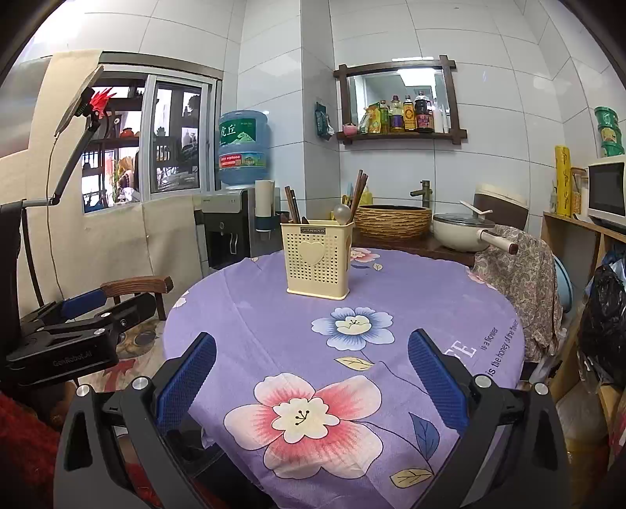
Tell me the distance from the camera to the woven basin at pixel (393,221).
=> 95.0 cm
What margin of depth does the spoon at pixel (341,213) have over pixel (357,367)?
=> 19.0 cm
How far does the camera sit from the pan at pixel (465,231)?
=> 76.1 cm
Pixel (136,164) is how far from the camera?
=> 91.5 cm
